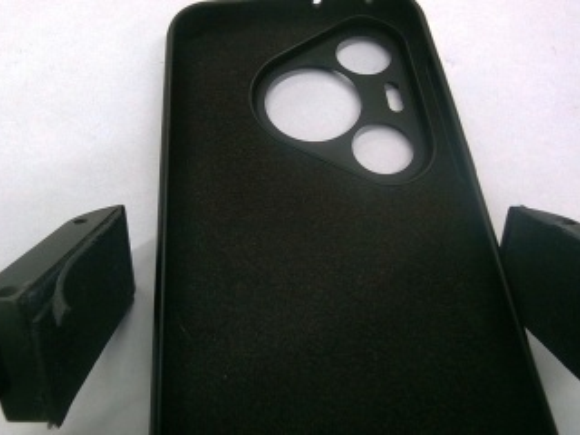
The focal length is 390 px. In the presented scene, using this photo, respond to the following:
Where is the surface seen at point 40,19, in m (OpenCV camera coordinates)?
(-0.089, -0.071, 0.135)

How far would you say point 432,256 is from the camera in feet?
0.300

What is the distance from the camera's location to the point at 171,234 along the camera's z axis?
3.96 inches

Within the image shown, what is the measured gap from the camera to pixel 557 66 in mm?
132

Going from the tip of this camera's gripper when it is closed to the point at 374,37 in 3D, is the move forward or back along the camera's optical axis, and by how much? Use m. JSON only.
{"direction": "forward", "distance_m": 0.020}

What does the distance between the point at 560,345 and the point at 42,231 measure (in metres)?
0.122

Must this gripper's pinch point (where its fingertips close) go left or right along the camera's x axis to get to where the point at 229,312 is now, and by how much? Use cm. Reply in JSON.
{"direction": "left", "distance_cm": 1.7}

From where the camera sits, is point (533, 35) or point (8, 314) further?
point (533, 35)

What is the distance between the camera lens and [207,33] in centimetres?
12.9

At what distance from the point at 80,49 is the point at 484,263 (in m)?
0.139

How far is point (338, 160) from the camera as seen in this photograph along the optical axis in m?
0.113

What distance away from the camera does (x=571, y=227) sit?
0.077 metres

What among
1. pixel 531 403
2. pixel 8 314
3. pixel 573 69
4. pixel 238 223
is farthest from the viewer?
pixel 573 69

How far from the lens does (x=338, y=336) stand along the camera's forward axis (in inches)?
3.24

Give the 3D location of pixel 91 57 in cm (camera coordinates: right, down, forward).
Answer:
(-6.7, -5.4, 12.8)

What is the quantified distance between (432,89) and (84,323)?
0.374 feet

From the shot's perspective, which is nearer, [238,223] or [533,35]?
[238,223]

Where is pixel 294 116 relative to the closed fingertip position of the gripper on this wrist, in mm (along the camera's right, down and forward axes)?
(-3, -38, 6)

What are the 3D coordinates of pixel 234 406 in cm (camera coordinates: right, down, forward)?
(-1.1, 3.7, 7.7)

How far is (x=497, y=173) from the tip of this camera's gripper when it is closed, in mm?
58

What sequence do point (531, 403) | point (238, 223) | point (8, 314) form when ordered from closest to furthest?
point (8, 314)
point (531, 403)
point (238, 223)

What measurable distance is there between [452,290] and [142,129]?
9.5 centimetres

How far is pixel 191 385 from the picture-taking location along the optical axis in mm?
85

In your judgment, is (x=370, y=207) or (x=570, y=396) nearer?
(x=570, y=396)

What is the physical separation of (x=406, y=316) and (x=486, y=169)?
5.5 cm

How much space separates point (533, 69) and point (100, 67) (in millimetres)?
142

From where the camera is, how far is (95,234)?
74 mm
